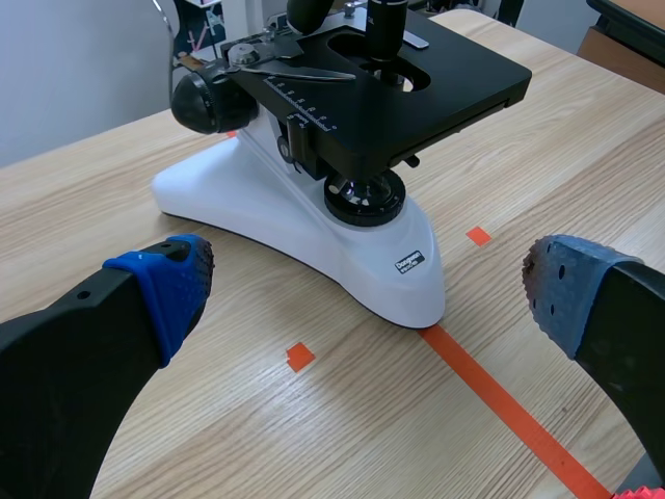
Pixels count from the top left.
In this image, the depth of the point at column 83, row 79 is roughly 120.1 centimeters.
Of the point at column 292, row 472 and the point at column 423, row 167, the lower depth value goes to the point at column 292, row 472.
In the real scene, the point at column 169, row 290 and the point at column 373, row 381 are separated by 24.6 centimeters, point to point.
The point at column 169, row 290 lies at roughly 9.6 centimeters from the camera.
From the point at column 83, row 79 to the point at column 156, row 329 it is 142.2 centimeters.
In the depth comparison of the point at column 156, row 329 and the point at column 373, row 381, the closer one is the point at column 156, row 329.
